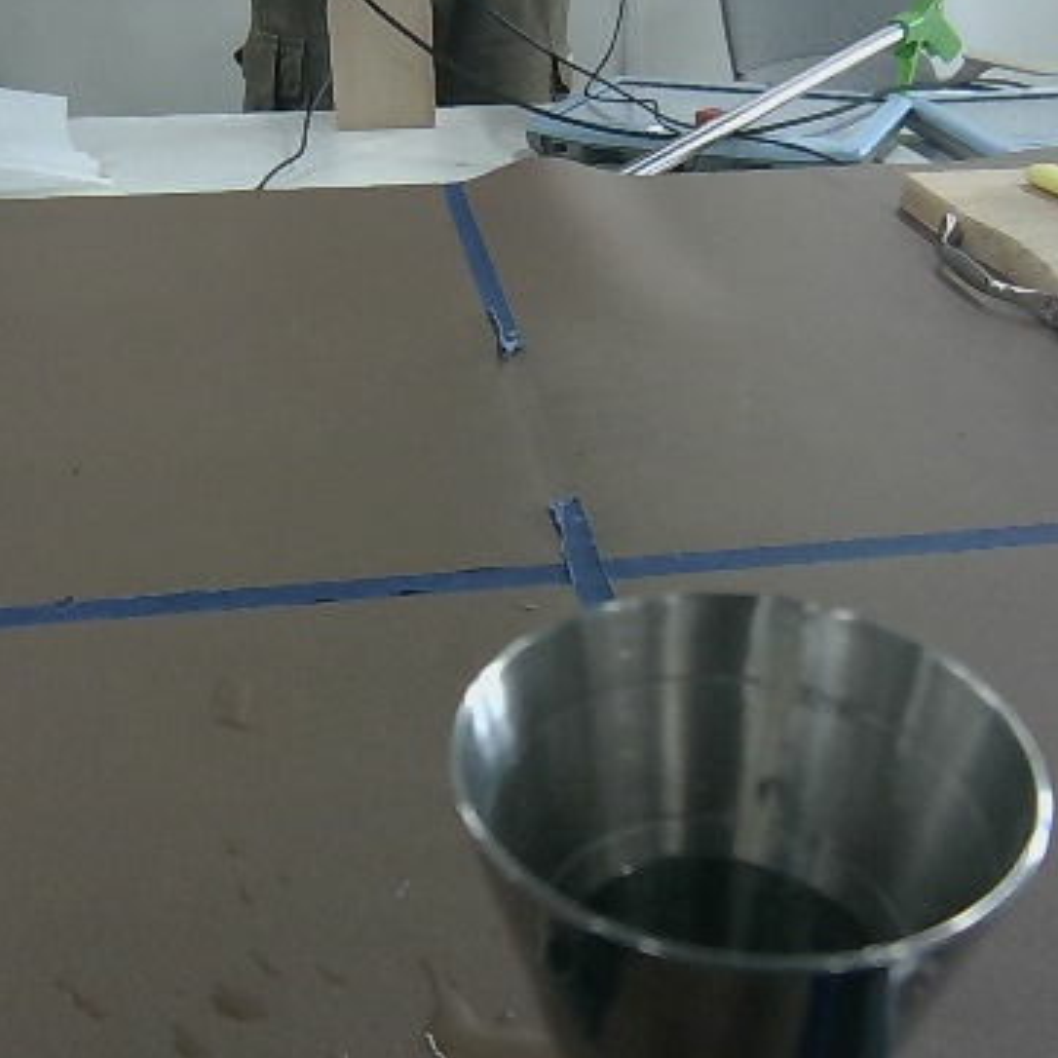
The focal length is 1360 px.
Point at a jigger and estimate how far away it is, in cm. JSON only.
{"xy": [746, 811], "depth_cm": 17.3}
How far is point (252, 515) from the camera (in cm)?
39.4
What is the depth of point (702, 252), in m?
0.608
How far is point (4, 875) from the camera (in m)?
0.266
